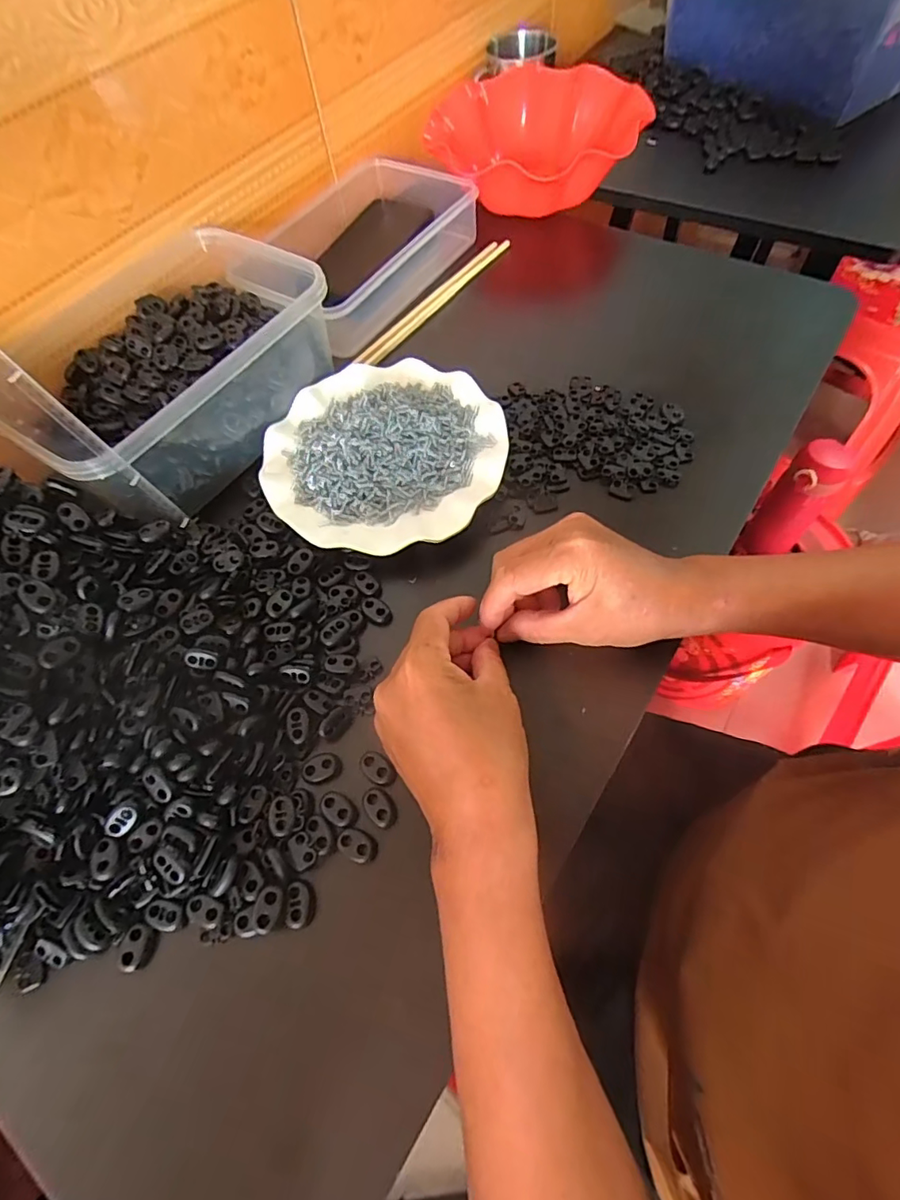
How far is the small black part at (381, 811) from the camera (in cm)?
29.7
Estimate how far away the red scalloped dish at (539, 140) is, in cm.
57.3
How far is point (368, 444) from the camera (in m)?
0.39
